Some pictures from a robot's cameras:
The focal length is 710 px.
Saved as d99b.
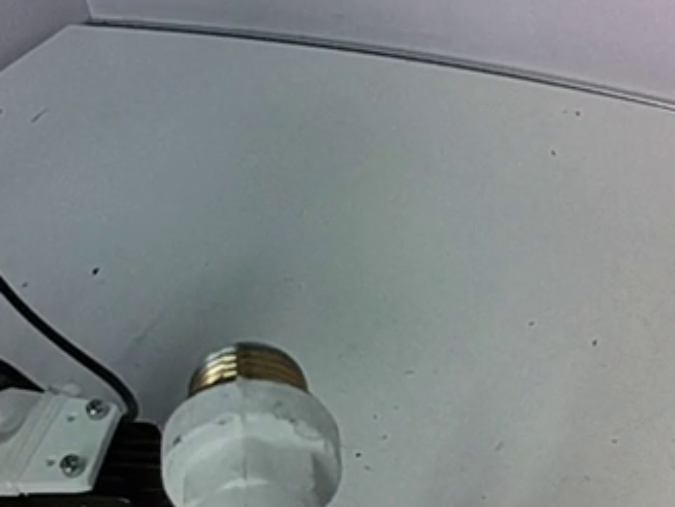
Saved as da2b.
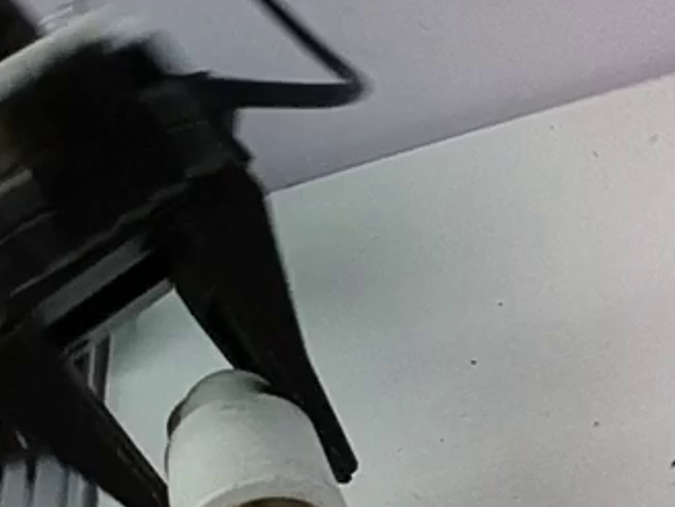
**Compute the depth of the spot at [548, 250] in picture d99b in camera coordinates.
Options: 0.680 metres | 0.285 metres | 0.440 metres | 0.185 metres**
0.440 metres

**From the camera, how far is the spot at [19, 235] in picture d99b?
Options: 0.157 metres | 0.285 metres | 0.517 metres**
0.517 metres

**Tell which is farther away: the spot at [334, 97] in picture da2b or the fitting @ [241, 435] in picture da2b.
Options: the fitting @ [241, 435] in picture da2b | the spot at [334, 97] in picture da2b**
the spot at [334, 97] in picture da2b

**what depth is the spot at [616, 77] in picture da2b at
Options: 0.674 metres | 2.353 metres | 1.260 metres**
0.674 metres

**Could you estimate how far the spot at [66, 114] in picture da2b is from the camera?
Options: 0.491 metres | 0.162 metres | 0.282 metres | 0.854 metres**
0.162 metres

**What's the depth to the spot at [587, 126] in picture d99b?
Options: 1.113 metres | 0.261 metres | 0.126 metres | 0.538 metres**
0.538 metres

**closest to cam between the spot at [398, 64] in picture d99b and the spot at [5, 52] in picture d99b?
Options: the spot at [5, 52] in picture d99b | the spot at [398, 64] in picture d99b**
the spot at [398, 64] in picture d99b

